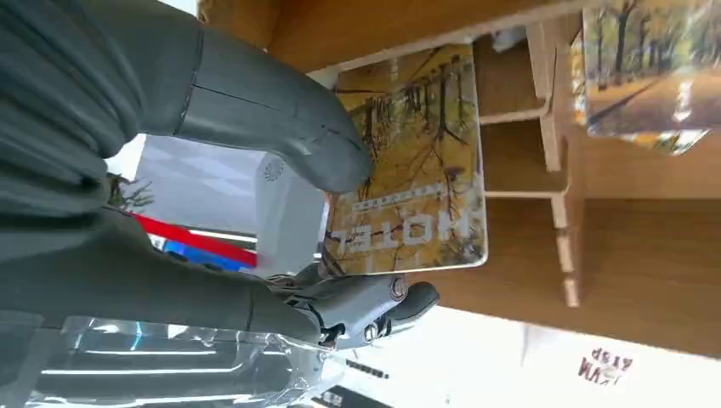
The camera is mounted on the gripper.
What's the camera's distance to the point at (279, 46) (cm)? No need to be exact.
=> 13
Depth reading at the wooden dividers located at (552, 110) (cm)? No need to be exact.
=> 9
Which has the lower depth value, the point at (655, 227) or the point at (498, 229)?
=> point at (655, 227)
